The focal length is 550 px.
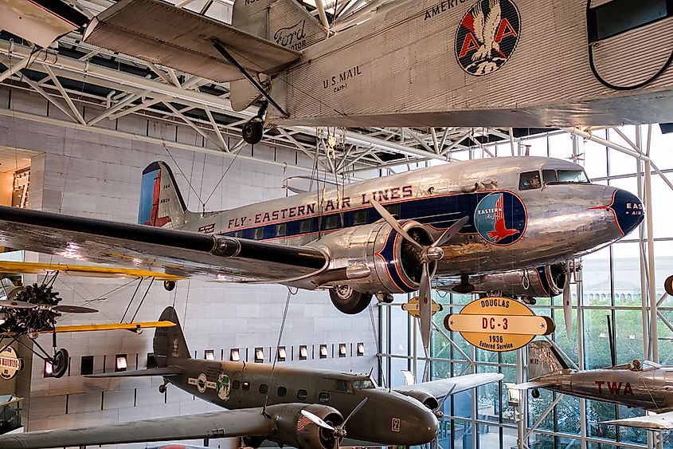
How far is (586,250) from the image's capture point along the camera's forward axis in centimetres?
653

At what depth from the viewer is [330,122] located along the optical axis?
5.70 m

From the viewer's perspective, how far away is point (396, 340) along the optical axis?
20797 mm

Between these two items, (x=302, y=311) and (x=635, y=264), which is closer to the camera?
(x=635, y=264)

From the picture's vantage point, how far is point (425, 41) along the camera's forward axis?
15.8ft

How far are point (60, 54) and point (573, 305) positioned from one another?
1458 centimetres

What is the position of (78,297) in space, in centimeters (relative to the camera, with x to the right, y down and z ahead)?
(-649, 184, 1389)

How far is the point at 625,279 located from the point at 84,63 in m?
14.0

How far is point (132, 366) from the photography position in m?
14.6

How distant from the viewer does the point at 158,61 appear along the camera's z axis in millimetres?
5441

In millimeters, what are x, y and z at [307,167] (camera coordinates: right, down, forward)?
(-1053, -2048, 19734)

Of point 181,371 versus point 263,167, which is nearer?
point 181,371

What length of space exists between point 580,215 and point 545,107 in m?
2.98

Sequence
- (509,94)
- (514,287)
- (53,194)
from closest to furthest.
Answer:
(509,94) < (514,287) < (53,194)

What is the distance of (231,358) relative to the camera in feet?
53.9

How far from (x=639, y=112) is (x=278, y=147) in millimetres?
15876

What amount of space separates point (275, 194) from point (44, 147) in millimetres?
7014

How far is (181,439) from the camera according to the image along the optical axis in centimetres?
927

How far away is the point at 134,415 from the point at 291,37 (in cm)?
1179

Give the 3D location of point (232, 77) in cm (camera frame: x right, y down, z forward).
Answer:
(-110, -156, 589)

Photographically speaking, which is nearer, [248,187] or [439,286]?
[439,286]

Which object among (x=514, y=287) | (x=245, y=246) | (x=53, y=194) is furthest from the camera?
(x=53, y=194)

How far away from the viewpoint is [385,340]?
21.0 m
